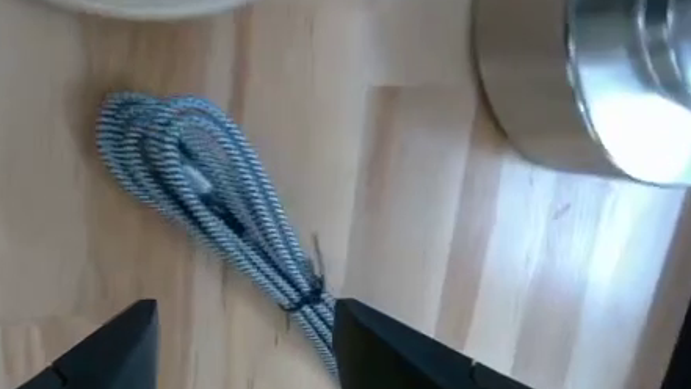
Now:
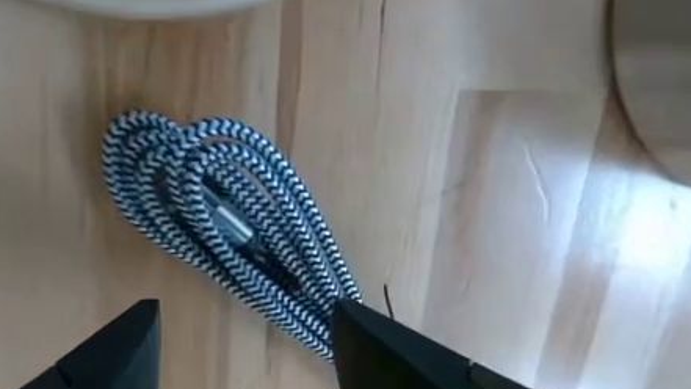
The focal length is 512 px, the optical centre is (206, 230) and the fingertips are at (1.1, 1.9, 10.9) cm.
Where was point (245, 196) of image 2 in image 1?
[205, 155]
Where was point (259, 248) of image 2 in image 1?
[215, 198]
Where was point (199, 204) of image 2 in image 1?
[171, 159]
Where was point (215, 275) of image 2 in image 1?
[184, 220]
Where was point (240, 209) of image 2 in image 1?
[200, 165]
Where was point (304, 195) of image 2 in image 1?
[252, 158]
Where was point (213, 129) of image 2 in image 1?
[184, 102]
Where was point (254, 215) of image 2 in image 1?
[212, 170]
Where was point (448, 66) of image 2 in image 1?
[359, 67]
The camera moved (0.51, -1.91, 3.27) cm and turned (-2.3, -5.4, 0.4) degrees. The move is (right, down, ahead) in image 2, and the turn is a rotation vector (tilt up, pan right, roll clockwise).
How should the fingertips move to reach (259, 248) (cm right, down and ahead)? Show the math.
Same point in image 1: (215, 198)
Lens distortion: small
With the camera's turn undone = (215, 198) rotated by (2.3, 5.4, -0.4) degrees = (263, 177)
Disparity in y = 177 - 248 = -71 px
Pixels from centre = 177 - 230 = -53 px
Depth = (focal length · move down - pixels from centre · move ahead) / disparity = (512 · (-1.91) - (-53) · 3.27) / (-71) = (-977.92 - (-173.31)) / (-71) = -804.61 / (-71) = 11.3 cm
Right of the camera = (x - centre x) · depth / focal length = (259 - 206) · 11.3 / 512 = 1.2 cm
Down from the camera = (y - centre y) · depth / focal length = (248 - 230) · 11.3 / 512 = 0.4 cm
From the fingertips = (right, down, depth) - fingertips = (1.2, 0.4, 11.3) - (1.1, 1.9, 10.9) = (0.1, -1.5, 0.4) cm
If I closed now, would that point be between the fingertips? maybe
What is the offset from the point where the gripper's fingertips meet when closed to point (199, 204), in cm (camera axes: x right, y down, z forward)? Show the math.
Same point in image 1: (171, 159)
Lens distortion: small
With the camera's turn undone = (171, 159) rotated by (2.3, 5.4, -0.4) degrees = (219, 138)
Disparity in y = 138 - 204 = -66 px
Pixels from centre = 138 - 230 = -92 px
Depth = (focal length · move down - pixels from centre · move ahead) / disparity = (512 · (-1.91) - (-92) · 3.27) / (-66) = (-977.92 - (-300.84)) / (-66) = -677.08 / (-66) = 10.3 cm
Right of the camera = (x - centre x) · depth / focal length = (199 - 206) · 10.3 / 512 = -0.1 cm
Down from the camera = (y - centre y) · depth / focal length = (204 - 230) · 10.3 / 512 = -0.5 cm
From the fingertips = (right, down, depth) - fingertips = (-0.1, -0.5, 10.3) - (1.1, 1.9, 10.9) = (-1.2, -2.4, -0.6) cm
If I closed now, would that point be between the fingertips? no
